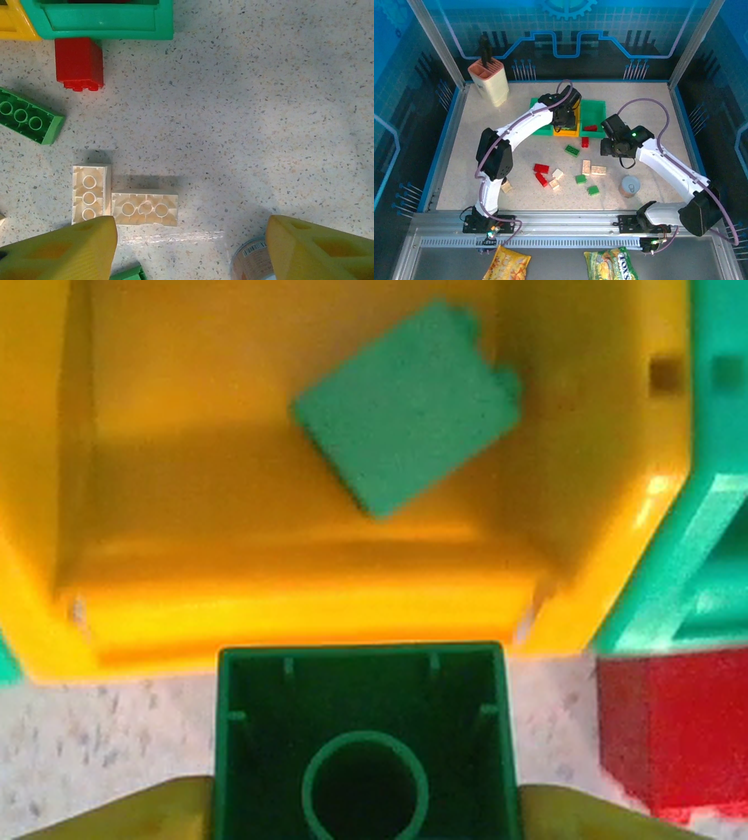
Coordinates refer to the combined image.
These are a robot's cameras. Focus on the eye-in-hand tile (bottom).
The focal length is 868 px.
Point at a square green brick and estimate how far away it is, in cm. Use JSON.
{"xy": [362, 713], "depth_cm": 10.4}
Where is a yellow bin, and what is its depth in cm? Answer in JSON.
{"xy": [3, 428], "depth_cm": 13.9}
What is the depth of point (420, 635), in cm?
18.5
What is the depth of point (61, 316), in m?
0.177
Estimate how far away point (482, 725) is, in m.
0.096
